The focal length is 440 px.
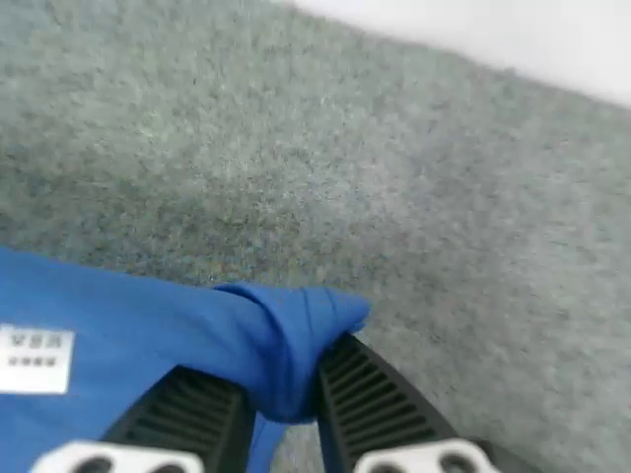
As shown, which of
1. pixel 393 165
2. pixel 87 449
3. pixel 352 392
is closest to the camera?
pixel 87 449

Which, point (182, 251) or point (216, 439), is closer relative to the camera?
point (216, 439)

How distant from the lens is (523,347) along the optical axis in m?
0.235

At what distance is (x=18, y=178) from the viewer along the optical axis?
0.686 ft

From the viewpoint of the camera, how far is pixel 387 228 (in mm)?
238

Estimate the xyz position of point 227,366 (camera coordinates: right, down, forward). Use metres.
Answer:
(-0.022, 0.029, 0.100)

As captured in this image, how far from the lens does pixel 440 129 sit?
0.262m

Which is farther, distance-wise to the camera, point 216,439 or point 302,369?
point 302,369

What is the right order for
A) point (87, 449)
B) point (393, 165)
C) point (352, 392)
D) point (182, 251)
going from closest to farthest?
point (87, 449)
point (352, 392)
point (182, 251)
point (393, 165)

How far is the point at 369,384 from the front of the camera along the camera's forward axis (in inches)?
3.85

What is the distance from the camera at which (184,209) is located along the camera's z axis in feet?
0.721

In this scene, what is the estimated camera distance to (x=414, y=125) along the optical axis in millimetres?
260

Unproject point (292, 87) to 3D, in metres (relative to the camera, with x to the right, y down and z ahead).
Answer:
(-0.019, -0.085, 0.252)

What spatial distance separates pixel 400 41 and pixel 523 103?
0.086m

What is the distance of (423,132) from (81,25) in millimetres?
197

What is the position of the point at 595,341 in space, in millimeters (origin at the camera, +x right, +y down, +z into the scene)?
(148, 57, 245)

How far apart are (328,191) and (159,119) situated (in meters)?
0.095

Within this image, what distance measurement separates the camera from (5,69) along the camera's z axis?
22.3 centimetres

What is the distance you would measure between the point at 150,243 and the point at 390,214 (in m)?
0.123

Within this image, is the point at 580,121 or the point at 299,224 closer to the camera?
the point at 299,224

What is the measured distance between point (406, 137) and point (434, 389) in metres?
0.138

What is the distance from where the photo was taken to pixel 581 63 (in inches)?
11.15
